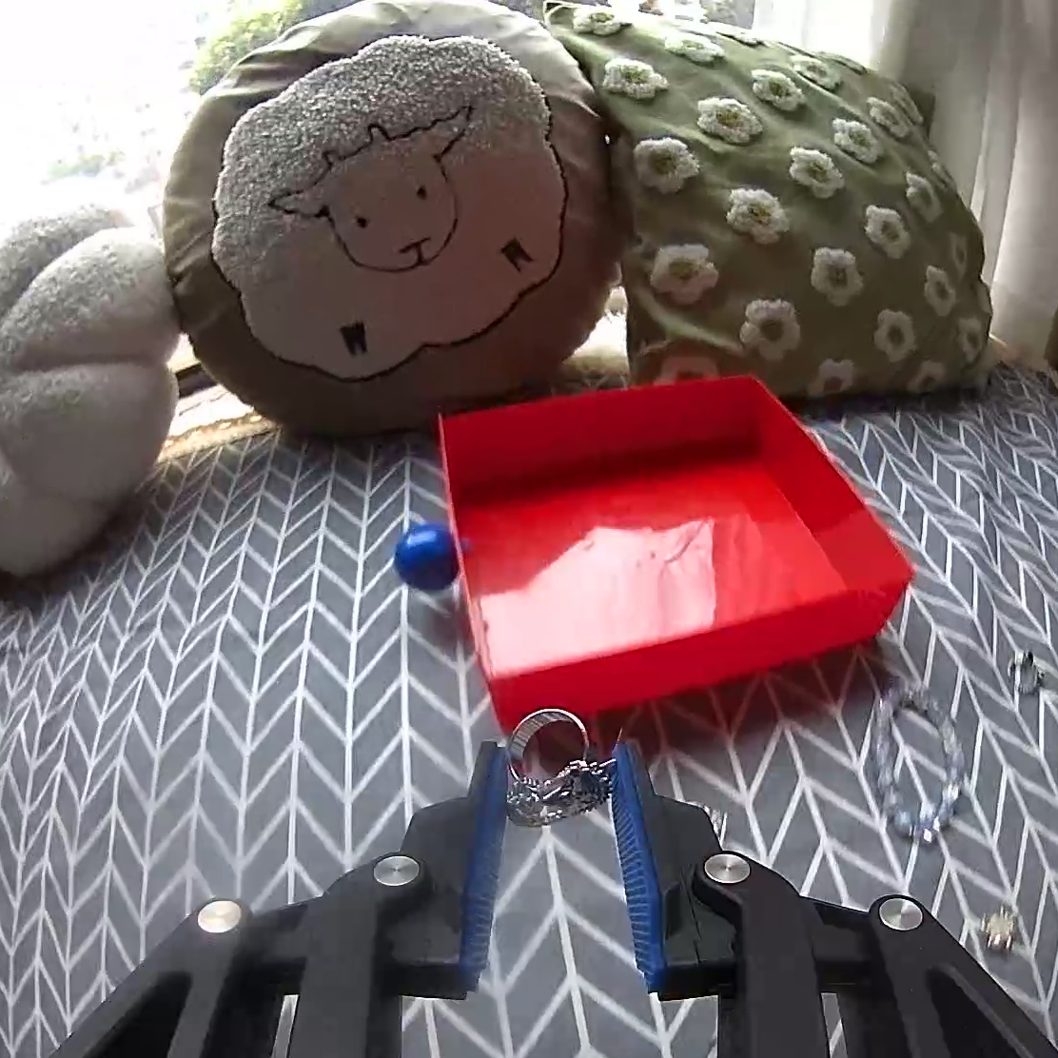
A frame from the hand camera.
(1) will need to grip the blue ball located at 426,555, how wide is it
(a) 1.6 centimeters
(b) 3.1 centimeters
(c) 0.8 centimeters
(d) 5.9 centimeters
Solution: b
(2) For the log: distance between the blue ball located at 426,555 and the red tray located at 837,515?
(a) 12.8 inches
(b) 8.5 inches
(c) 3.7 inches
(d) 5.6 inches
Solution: b
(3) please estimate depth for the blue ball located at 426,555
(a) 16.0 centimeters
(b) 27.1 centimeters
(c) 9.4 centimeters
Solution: b
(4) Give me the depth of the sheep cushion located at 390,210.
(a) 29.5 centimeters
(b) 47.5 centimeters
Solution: a
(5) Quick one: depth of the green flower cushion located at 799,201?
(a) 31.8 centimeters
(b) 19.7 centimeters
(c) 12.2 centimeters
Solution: a
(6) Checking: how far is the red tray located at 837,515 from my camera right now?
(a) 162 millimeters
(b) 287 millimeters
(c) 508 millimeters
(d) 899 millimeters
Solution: b
